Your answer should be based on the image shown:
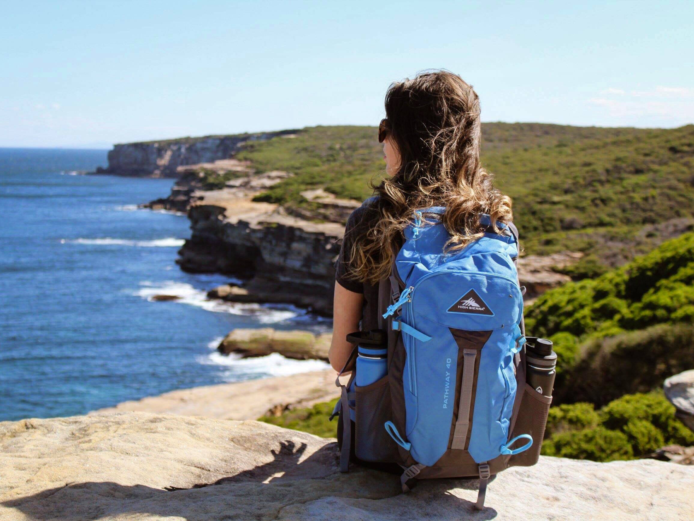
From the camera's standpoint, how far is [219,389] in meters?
18.6

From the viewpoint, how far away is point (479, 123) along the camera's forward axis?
2.67 m

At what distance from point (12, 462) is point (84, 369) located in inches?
846

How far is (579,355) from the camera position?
31.3 ft

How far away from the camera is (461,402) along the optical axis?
7.50 ft

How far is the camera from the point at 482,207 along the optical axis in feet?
8.28

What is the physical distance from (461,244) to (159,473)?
2065 millimetres

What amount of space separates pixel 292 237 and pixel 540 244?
14.0 m

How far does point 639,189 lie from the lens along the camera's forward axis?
3190 cm

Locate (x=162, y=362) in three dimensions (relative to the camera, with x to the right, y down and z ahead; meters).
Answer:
(-7.53, 4.17, 23.34)

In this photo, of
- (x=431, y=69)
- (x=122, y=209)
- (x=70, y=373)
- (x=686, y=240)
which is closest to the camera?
(x=431, y=69)

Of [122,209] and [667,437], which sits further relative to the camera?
[122,209]

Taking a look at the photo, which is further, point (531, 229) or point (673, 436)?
point (531, 229)

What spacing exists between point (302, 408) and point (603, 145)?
3954 centimetres

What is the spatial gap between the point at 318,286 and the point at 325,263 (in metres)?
1.91

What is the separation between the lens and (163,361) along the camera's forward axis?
77.0 feet

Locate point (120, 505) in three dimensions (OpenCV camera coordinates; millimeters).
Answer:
(-1021, 1102, 2568)

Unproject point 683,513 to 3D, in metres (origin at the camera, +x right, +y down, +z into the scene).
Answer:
(1.58, 1.18, 2.72)

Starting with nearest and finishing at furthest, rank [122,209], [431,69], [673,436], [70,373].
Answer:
[431,69] → [673,436] → [70,373] → [122,209]

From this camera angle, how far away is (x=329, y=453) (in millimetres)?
3424

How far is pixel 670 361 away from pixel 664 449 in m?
3.59

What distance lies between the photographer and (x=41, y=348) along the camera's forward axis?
2489 cm

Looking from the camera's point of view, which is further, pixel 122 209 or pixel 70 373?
pixel 122 209
